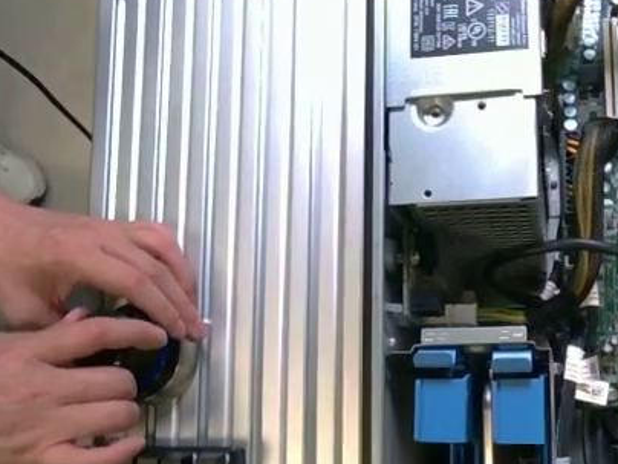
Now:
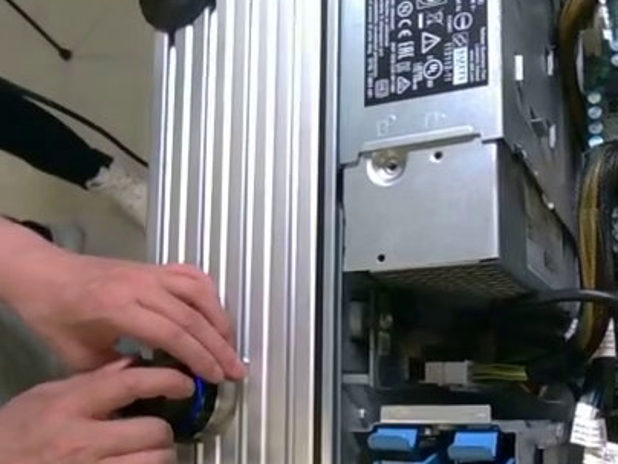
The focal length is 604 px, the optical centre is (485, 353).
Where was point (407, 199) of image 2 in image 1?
[452, 143]
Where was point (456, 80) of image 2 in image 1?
[499, 42]
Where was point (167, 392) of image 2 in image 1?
[137, 343]
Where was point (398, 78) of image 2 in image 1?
[443, 36]
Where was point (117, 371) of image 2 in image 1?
[78, 320]
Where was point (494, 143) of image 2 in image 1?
[534, 98]
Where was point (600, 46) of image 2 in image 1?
[573, 41]
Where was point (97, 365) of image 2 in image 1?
[46, 318]
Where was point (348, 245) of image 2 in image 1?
[394, 181]
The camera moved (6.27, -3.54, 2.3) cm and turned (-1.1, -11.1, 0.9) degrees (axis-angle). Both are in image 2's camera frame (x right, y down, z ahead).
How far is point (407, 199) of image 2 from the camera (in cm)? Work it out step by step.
In image 1: (452, 143)
Lens distortion: small
Without the rotation = (452, 143) rotated by (1.1, 11.1, -0.9) degrees = (566, 128)
Shift in x = 566 - 407 = 159 px
Pixels from centre = 566 - 485 = 81 px
Depth = (focal length × move right - pixels from centre × move ahead) / shift = (604 × 6.27 - 81 × 2.3) / 159 = (3787.08 - 186.3) / 159 = 3600.78 / 159 = 22.6 cm
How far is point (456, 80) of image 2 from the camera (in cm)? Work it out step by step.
In image 1: (499, 42)
Lens distortion: small
Without the rotation = (499, 42) rotated by (1.1, 11.1, -0.9) degrees = (614, 19)
Shift in x = 614 - 456 = 158 px
Pixels from centre = 614 - 485 = 129 px
Depth = (focal length × move right - pixels from centre × move ahead) / shift = (604 × 6.27 - 129 × 2.3) / 158 = (3787.08 - 296.7) / 158 = 3490.38 / 158 = 22.1 cm
